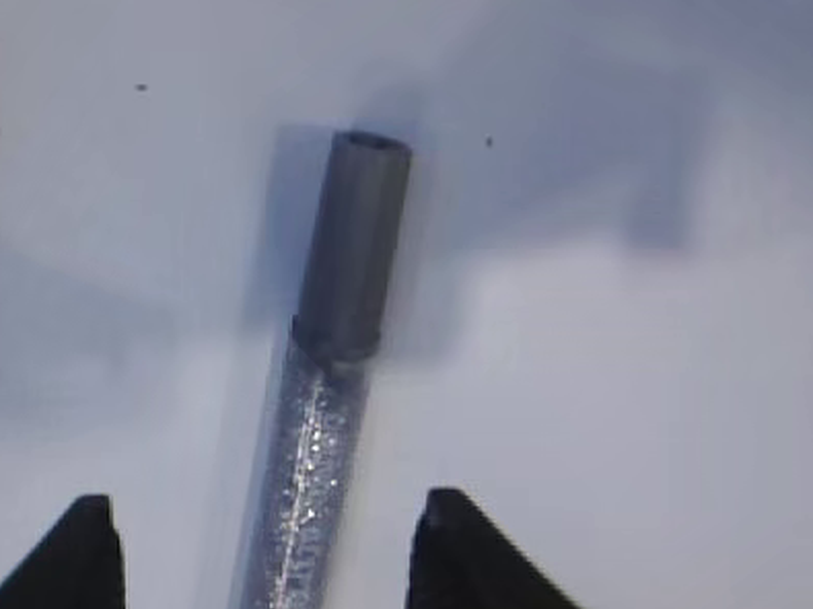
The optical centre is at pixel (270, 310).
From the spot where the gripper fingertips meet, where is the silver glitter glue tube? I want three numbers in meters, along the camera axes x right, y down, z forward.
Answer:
(0.008, 0.001, 0.040)
